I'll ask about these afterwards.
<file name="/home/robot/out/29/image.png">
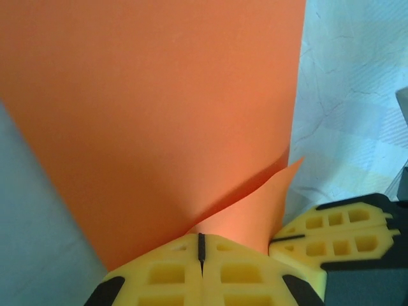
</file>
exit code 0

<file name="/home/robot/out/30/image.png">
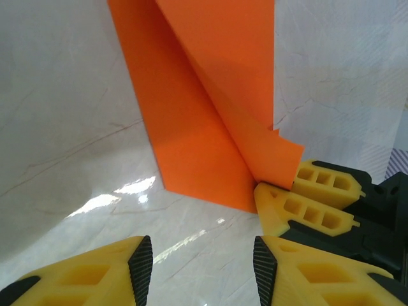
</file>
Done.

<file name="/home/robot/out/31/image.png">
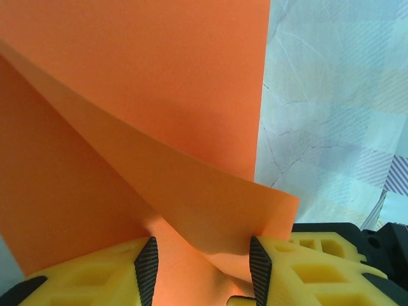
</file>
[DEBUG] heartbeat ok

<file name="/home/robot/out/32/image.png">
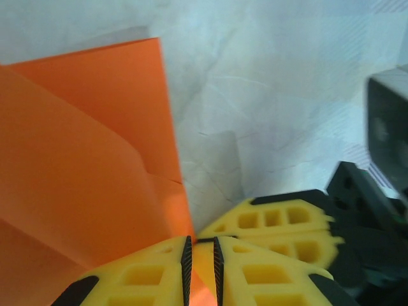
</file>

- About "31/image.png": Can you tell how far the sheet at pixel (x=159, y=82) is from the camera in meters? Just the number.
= 0.074
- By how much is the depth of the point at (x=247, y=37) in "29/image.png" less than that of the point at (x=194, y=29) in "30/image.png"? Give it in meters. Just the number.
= 0.033
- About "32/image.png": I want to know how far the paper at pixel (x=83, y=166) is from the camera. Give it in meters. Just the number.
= 0.067
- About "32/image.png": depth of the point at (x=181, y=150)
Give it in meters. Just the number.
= 0.104
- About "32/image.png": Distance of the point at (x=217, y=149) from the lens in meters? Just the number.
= 0.122
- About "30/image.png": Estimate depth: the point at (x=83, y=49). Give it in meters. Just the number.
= 0.088
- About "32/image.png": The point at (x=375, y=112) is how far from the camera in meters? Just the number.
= 0.099
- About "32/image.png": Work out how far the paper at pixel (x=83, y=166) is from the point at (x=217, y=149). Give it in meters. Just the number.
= 0.068
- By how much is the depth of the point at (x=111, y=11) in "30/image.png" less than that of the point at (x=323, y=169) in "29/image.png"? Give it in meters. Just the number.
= 0.087
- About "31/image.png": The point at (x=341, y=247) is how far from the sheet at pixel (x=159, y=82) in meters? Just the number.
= 0.122
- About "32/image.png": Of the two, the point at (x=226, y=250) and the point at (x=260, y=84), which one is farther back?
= point at (x=260, y=84)
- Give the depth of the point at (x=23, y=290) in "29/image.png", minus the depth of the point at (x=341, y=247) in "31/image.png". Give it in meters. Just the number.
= -0.068
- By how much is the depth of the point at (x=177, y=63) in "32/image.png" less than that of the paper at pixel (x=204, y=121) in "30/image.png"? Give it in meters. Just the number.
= 0.047
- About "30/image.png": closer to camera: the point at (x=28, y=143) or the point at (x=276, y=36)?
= point at (x=28, y=143)
